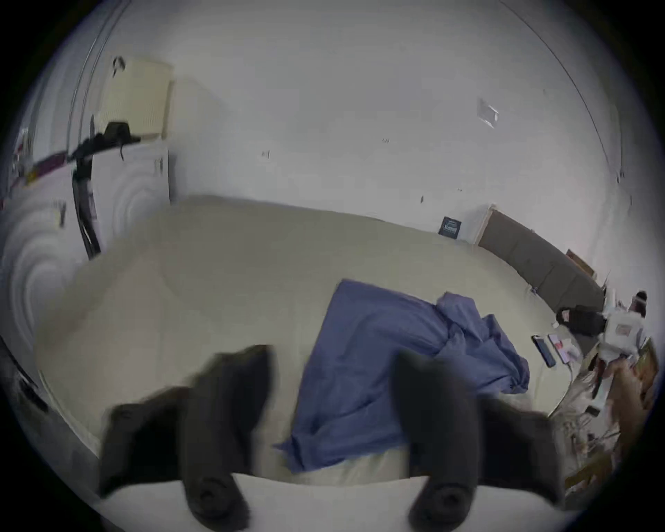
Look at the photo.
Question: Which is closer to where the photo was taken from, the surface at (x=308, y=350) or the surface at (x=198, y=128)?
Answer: surface at (x=308, y=350)

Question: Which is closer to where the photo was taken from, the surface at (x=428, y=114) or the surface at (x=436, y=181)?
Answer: surface at (x=428, y=114)

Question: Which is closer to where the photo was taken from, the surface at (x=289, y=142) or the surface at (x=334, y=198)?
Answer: surface at (x=289, y=142)

